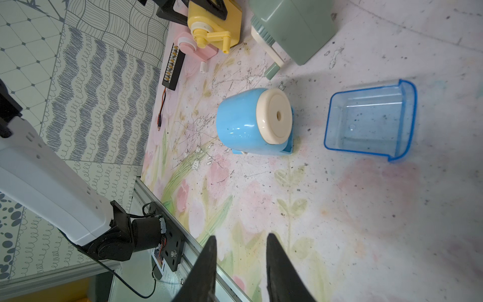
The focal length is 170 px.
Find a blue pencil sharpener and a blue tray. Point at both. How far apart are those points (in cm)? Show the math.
Blue pencil sharpener: at (253, 115), depth ≈ 14.8 cm
Blue tray: at (371, 118), depth ≈ 15.6 cm
Difference in the image plane ≈ 10.9 cm
Depth difference = 15.6 − 14.8 = 0.8 cm
Straight-line distance = √(difference in the image plane² + depth difference²) = √(10.9² + 0.8²) = 10.9 cm
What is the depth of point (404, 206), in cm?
13.3
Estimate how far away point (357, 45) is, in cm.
17.3
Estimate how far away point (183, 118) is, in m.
0.43
